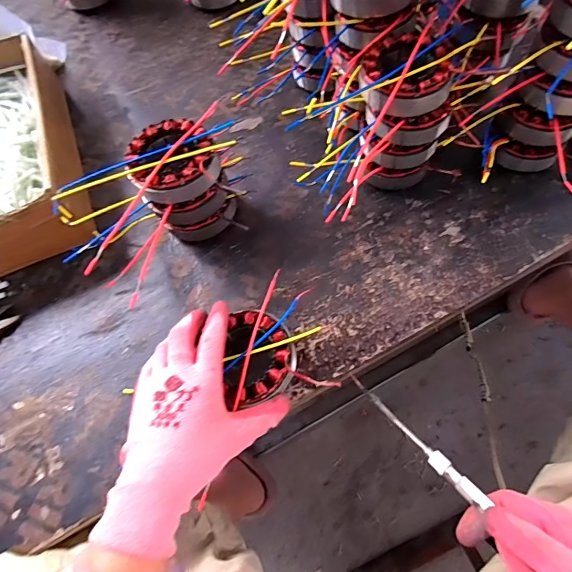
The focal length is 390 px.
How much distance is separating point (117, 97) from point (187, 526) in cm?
56.9

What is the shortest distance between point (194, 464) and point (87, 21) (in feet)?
2.47

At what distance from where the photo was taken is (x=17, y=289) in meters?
0.48

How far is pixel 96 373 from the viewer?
0.42 m

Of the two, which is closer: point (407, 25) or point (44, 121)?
point (407, 25)

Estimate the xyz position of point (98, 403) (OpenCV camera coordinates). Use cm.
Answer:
(-17.7, 11.0, 41.4)

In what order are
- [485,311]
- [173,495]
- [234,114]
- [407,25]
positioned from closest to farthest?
[173,495] → [407,25] → [234,114] → [485,311]

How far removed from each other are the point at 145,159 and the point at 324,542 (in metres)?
0.80

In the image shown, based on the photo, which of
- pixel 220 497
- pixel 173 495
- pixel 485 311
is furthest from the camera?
pixel 485 311

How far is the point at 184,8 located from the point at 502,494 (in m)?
0.82

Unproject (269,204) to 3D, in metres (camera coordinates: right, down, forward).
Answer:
(-0.018, -0.102, 0.478)

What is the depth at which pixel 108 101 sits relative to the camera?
591 mm

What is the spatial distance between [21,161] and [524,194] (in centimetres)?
57.4

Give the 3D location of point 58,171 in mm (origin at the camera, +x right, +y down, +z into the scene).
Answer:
(-243, -126, 440)

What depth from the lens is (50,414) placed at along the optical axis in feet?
1.36

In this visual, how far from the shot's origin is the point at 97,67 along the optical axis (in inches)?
24.59

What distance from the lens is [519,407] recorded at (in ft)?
2.73

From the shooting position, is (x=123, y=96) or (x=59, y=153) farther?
(x=123, y=96)

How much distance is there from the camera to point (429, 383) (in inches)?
35.75

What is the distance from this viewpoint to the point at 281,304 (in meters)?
0.42

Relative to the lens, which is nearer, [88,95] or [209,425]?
[209,425]

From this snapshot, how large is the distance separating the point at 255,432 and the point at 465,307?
238mm

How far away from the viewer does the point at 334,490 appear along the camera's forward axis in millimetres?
858
